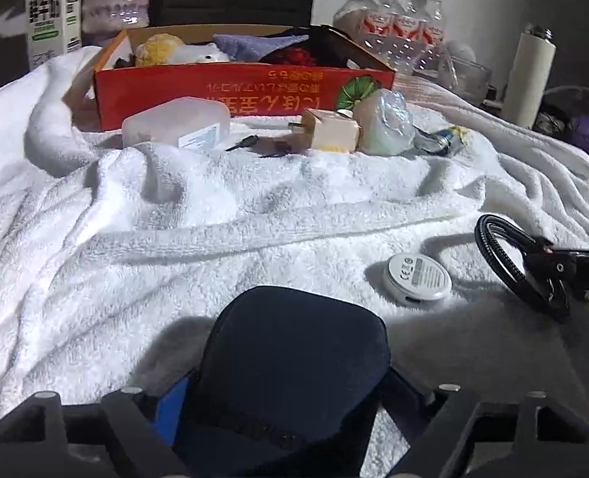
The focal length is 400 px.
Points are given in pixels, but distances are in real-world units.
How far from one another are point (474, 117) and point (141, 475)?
512mm

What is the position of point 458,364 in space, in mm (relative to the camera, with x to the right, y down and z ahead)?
(80, 60, 175)

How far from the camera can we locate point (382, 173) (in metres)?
0.33

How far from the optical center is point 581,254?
17.9 cm

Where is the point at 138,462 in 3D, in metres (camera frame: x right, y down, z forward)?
(-0.030, 0.042, 0.062)

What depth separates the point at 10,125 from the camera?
32.9 centimetres

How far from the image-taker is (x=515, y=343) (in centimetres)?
18.8

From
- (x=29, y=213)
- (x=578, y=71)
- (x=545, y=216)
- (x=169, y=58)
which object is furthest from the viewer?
(x=578, y=71)

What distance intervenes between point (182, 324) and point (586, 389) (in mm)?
220

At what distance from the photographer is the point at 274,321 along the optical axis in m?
0.14

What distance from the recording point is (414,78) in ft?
1.79

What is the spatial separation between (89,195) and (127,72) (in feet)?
0.55

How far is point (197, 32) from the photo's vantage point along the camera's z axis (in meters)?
0.52

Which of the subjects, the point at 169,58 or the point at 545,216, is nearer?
the point at 545,216

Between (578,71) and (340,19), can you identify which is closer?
(340,19)

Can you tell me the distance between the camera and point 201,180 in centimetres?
26.7

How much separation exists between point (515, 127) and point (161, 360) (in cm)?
47.5
